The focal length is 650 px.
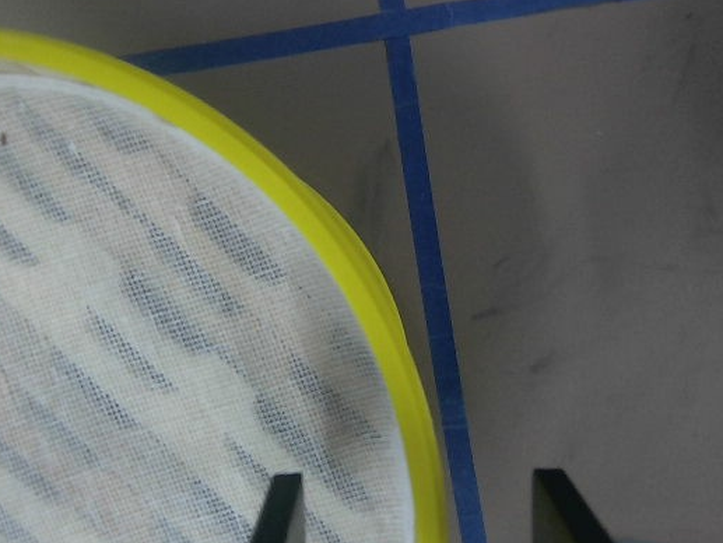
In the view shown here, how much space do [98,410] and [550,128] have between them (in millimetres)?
191

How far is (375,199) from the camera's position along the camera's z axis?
0.256 metres

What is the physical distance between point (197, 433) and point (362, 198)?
118mm

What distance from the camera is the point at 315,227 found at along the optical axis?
133 millimetres

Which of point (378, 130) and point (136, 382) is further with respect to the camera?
point (378, 130)

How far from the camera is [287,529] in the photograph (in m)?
0.128

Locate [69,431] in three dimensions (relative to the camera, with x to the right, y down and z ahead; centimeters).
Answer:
(-7.7, 4.2, 17.3)

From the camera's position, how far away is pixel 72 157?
168 millimetres

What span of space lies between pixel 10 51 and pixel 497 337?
7.58 inches

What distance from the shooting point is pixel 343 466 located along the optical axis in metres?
0.173

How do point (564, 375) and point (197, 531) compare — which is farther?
point (564, 375)

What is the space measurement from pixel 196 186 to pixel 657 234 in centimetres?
18.5

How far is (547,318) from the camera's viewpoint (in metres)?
0.259

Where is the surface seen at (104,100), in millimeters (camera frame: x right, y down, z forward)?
(-63, -42, 158)

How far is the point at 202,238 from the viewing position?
0.170 metres

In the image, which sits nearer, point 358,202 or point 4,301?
point 4,301

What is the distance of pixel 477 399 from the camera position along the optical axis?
0.260 m

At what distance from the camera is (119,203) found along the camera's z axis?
16.9 centimetres

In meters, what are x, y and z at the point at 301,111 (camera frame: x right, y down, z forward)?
(-0.024, -0.063, 0.255)

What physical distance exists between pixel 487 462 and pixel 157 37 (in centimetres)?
21.4

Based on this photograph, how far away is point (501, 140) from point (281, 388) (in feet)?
0.459
